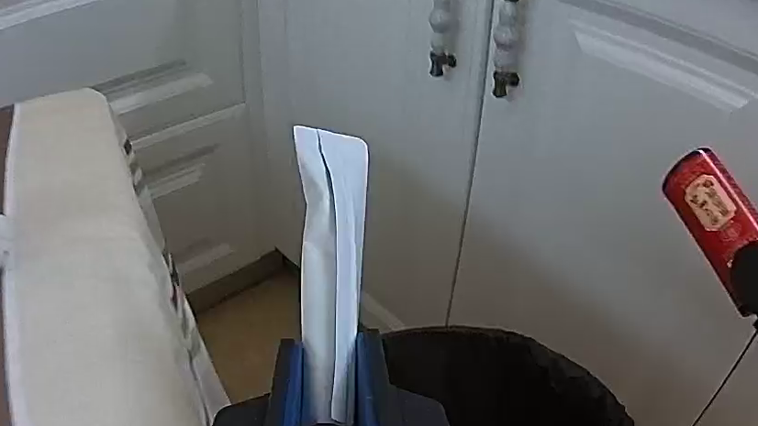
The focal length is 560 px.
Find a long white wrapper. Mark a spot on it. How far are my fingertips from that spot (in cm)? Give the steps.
Where the fingertips would meet: at (326, 362), depth: about 13.1 cm
Long white wrapper: at (331, 160), depth: about 13.1 cm
Ahead = object depth - fingertip depth = 13.1 - 13.1 = 0.0 cm
Right of the fingertips: about 0.1 cm
Down from the fingertips: about -4.8 cm
Straight-line distance = sqrt(ahead^2 + right^2 + down^2) = sqrt(0.0^2 + 0.1^2 + (-4.8)^2) = 4.8 cm
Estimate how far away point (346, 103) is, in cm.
71.5
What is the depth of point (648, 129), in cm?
40.6
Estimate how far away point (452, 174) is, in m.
0.612
